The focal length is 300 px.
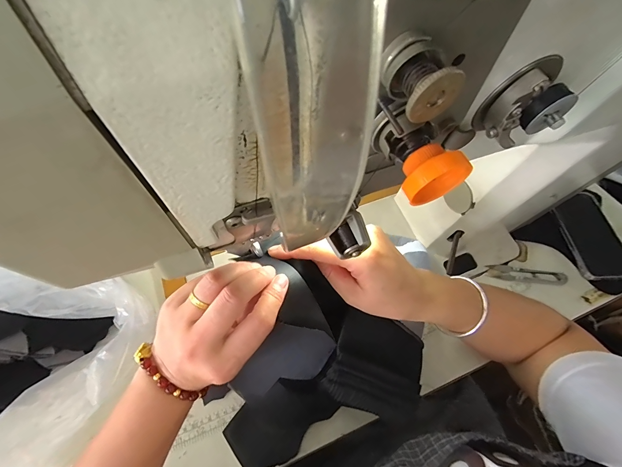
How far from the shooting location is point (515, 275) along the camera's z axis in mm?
469

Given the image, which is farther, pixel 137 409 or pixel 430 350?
pixel 430 350

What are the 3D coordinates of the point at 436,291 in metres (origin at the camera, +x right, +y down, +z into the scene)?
(0.118, 0.054, 0.283)

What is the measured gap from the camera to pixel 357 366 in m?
0.30

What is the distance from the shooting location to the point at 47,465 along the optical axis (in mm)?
322

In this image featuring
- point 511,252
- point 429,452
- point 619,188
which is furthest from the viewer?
point 619,188

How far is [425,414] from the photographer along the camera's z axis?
0.49 metres

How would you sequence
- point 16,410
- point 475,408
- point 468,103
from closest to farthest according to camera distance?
point 468,103 → point 16,410 → point 475,408

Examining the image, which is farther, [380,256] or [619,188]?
[619,188]

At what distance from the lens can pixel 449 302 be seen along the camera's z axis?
0.28 metres

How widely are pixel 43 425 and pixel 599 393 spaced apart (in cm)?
54.9

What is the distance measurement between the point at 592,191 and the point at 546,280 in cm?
23.1

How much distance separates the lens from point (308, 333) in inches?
9.94

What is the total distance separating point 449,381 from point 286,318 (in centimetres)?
27.0

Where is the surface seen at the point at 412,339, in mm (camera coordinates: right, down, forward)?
(112, 117, 333)

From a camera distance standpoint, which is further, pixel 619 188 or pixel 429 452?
pixel 619 188

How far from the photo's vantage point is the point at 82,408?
1.090 feet

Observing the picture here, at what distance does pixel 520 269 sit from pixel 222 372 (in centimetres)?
48.2

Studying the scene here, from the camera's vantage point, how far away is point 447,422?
1.649ft

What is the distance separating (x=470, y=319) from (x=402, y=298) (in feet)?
0.31

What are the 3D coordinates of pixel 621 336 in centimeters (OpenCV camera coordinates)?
(93.7, 31.1, 90.7)

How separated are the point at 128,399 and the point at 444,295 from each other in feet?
0.93

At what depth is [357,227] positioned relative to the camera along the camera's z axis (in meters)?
0.15
